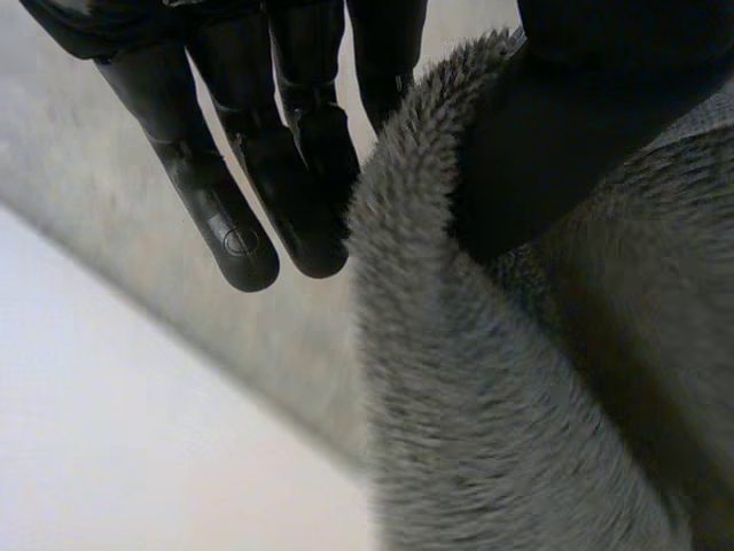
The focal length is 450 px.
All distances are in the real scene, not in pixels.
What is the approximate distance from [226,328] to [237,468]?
0.591ft

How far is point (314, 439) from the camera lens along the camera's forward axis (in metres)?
0.575

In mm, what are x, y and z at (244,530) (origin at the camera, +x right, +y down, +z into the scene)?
(-130, 266, 473)

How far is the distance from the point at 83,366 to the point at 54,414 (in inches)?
2.20

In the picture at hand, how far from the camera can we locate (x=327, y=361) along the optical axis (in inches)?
22.80

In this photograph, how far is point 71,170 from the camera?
608 millimetres

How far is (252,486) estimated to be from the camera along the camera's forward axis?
493 mm

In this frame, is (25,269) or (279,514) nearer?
(279,514)

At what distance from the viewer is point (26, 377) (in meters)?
0.473

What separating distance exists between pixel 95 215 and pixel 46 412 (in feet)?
0.875

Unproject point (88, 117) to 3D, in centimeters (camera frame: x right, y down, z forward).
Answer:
(-37.5, -21.8, 60.0)

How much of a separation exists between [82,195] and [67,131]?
0.291 feet

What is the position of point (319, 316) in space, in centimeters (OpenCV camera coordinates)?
(-6.2, 4.7, 57.7)

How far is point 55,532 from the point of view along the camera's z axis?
18.31 inches

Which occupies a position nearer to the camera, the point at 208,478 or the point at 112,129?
the point at 208,478

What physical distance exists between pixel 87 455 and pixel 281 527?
0.722 feet

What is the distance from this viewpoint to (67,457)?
0.474 m

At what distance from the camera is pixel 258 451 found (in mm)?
507

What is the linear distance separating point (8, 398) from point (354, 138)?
47.7 cm

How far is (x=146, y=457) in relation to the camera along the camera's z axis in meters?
0.477
